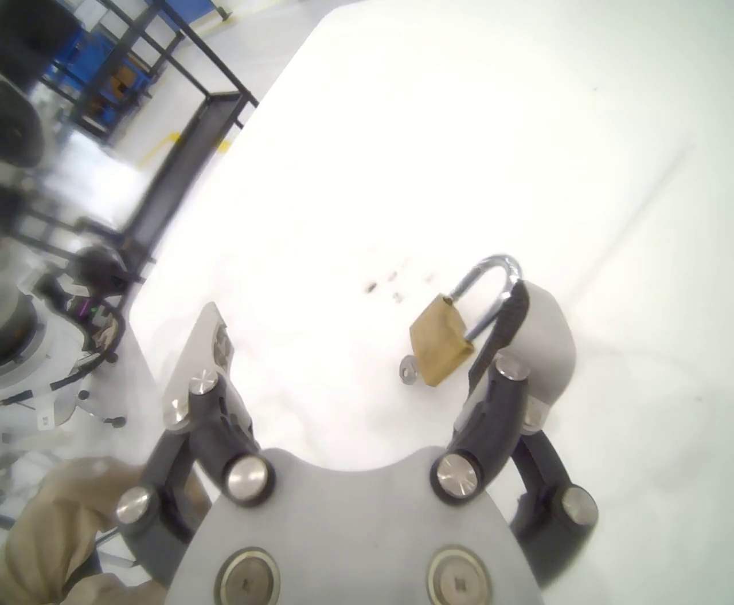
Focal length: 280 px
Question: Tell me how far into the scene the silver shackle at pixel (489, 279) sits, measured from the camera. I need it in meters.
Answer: Roughly 0.175 m

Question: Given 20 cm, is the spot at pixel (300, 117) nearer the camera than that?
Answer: No

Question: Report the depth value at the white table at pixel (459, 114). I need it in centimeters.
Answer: Roughly 23.3 cm

